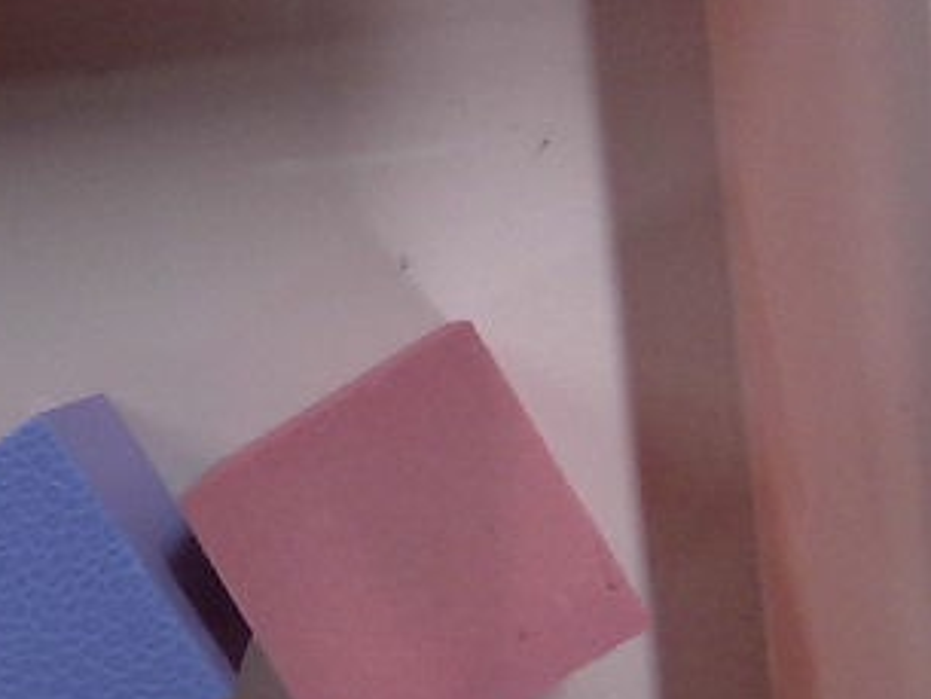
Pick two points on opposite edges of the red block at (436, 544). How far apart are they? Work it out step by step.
Actual size ≈ 6.3 cm
Opposite edges: (259, 653), (559, 470)
Size in the image = √((559 - 259)² + (653 - 470)²) = 351 px
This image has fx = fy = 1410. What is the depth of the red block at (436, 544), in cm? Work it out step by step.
Distance = focal length × actual size / size in the image = 1410 × 6.3 / 351 = 25.3 cm
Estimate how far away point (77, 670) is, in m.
0.254
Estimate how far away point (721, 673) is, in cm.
30.7
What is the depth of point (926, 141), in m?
0.214
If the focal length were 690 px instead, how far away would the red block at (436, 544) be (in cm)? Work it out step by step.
Distance = focal length × actual size / size in the image = 690 × 6.3 / 351 = 12.4 cm
